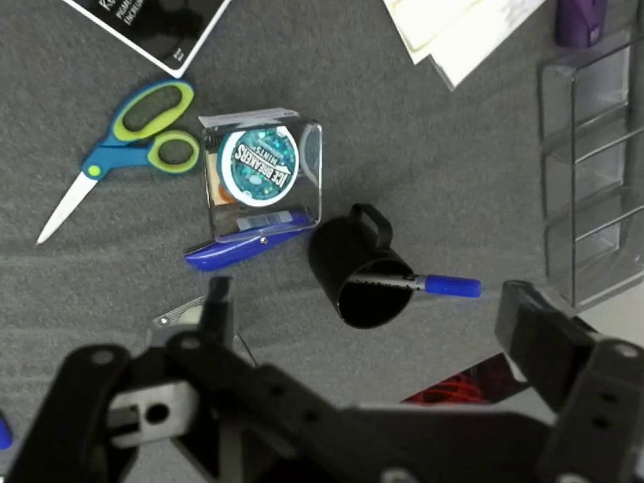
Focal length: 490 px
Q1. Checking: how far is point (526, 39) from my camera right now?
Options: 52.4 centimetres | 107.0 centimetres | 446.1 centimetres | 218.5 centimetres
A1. 52.4 centimetres

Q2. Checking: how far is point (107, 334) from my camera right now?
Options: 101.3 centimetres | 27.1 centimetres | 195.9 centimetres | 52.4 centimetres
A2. 52.4 centimetres

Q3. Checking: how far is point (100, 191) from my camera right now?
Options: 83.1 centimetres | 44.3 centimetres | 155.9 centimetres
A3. 44.3 centimetres

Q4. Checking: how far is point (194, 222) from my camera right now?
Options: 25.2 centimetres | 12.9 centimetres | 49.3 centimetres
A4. 49.3 centimetres

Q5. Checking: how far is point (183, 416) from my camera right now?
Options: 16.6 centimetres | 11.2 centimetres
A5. 11.2 centimetres

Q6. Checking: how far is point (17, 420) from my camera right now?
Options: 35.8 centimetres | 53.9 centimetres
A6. 53.9 centimetres

